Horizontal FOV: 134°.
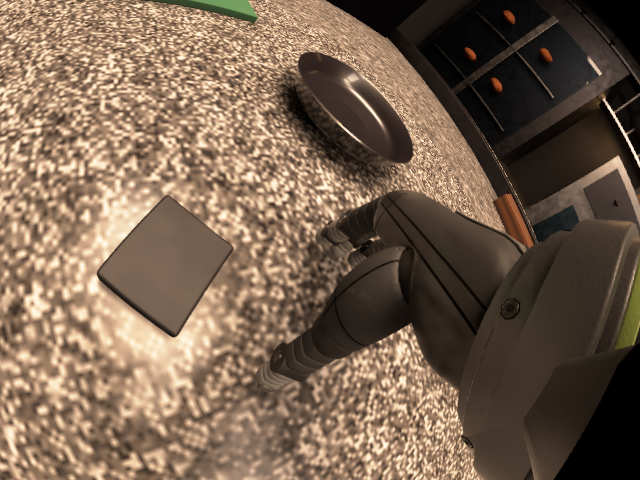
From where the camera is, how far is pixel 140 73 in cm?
15.8

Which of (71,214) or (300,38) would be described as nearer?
(71,214)

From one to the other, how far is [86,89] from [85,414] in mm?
203

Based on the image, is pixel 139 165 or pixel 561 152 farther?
pixel 561 152

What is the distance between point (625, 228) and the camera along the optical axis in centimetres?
2.6

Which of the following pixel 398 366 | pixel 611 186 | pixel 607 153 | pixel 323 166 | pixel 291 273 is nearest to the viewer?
pixel 291 273

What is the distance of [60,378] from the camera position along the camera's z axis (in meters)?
0.071

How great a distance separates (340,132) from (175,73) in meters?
0.156

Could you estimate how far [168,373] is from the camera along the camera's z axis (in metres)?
0.107

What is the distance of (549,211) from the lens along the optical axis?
1482 mm

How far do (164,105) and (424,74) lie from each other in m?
1.059

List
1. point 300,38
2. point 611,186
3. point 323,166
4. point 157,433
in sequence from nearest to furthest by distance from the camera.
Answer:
point 157,433, point 323,166, point 300,38, point 611,186

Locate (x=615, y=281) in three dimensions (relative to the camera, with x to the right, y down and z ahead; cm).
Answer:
(4.1, 0.6, 2.2)

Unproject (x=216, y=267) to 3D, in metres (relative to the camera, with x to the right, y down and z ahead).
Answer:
(-0.054, 0.014, 0.136)

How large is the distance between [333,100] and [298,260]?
0.221m

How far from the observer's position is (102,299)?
100mm

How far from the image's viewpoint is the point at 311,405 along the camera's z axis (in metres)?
0.144

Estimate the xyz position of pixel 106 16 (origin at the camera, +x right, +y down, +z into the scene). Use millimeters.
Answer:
(-218, -228, 150)

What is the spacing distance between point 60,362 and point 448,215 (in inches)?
6.68

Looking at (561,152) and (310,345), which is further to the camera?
(561,152)

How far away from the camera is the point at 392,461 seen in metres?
0.155

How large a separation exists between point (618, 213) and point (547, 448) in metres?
2.270

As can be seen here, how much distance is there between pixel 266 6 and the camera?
36.0 centimetres
